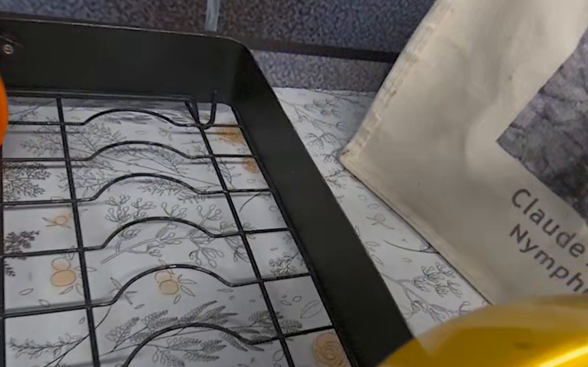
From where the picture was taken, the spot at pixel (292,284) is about 29.9 cm away.
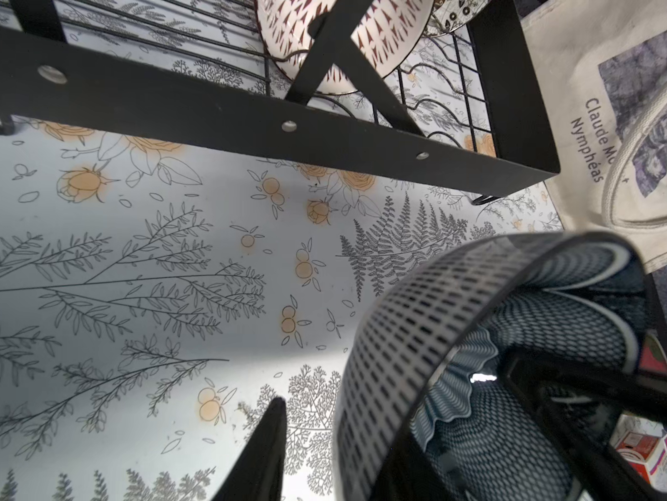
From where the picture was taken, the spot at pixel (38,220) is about 13.5 cm away.
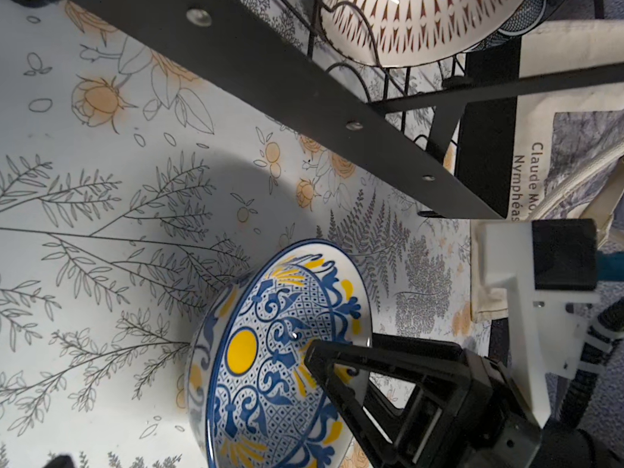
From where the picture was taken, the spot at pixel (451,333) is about 51.6 cm away.
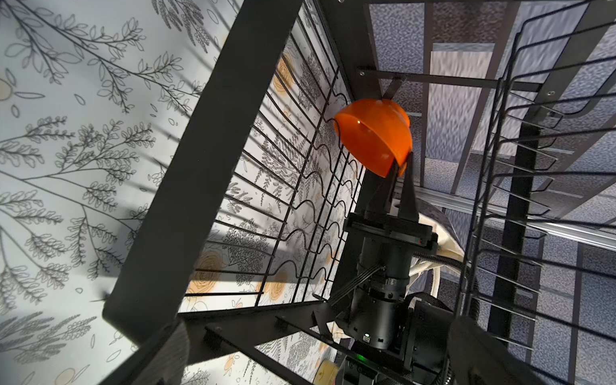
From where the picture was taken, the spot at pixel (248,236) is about 28.6 cm away.
